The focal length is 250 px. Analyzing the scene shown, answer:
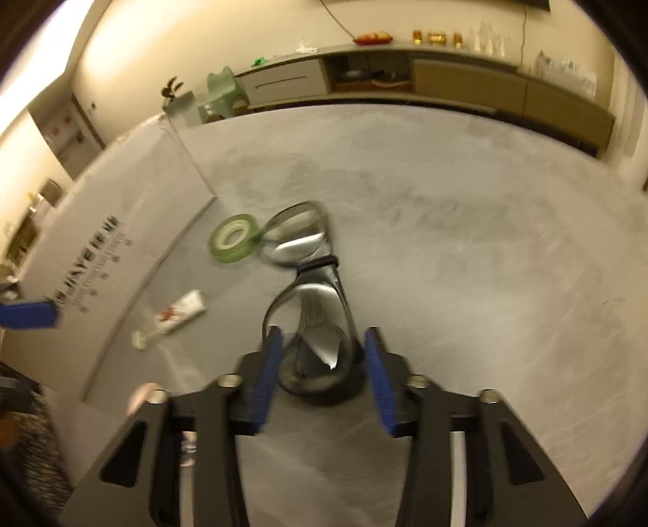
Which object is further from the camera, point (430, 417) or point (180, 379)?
point (180, 379)

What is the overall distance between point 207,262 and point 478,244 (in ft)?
0.77

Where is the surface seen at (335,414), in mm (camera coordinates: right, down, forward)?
(9, 83, 126)

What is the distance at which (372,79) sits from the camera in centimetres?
107.4

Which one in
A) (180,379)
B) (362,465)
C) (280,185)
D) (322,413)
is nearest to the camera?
(362,465)

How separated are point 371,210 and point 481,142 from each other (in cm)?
18.8

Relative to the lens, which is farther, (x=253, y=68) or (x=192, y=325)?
(x=253, y=68)

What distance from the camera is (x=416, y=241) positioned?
0.18 meters

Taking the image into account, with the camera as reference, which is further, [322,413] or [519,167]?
[519,167]

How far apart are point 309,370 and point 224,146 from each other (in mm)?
407

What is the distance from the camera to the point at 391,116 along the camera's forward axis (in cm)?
30.3

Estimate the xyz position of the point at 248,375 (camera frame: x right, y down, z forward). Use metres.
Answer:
(-0.026, 0.038, 0.081)

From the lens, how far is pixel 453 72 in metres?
0.76

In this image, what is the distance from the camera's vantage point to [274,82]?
1.22 m

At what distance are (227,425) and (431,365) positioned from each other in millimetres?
115

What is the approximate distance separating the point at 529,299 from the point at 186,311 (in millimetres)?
261

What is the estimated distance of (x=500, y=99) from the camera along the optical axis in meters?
0.74

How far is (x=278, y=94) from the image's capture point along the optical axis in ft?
4.26

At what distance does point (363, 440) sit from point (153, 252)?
258 mm

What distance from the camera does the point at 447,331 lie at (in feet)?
0.45

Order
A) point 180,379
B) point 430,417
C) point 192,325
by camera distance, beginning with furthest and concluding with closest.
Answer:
point 192,325 > point 180,379 > point 430,417

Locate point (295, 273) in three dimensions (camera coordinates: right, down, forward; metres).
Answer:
(-0.019, 0.003, 0.187)

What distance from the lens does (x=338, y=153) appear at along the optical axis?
0.27 metres
